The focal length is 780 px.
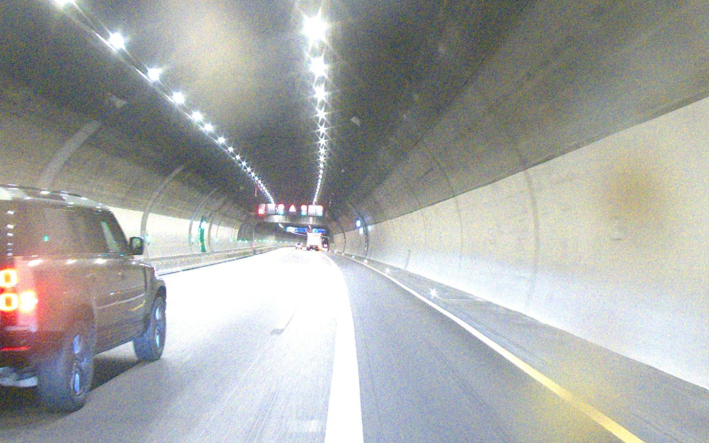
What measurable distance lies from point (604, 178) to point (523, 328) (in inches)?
108

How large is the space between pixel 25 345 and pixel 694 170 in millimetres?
7285

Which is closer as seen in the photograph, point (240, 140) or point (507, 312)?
point (507, 312)

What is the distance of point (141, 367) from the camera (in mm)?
8928

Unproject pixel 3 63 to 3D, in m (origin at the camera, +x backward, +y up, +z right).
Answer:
(-23.07, 4.35, -10.16)

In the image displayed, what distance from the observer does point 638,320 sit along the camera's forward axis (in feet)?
34.9

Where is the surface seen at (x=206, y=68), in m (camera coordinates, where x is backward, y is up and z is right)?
(-31.83, 5.85, -5.96)

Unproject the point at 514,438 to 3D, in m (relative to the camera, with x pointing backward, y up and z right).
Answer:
(-6.06, -1.62, 1.25)

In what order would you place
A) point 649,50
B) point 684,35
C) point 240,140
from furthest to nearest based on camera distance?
point 240,140 → point 649,50 → point 684,35

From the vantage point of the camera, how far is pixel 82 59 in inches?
1028

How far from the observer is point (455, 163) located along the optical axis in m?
24.2

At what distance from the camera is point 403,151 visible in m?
32.2

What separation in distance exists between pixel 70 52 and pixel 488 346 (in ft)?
61.8

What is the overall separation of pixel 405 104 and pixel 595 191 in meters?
12.7

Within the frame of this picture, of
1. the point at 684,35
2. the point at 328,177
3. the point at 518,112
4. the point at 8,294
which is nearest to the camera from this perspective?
the point at 8,294

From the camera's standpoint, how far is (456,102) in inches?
764

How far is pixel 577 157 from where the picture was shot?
13.2m

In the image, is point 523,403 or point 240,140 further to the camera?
point 240,140

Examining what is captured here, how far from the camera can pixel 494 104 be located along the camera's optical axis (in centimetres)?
1673

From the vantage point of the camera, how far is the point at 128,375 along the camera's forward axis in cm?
876

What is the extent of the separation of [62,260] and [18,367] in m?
1.37

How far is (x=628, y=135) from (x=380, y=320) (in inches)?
240
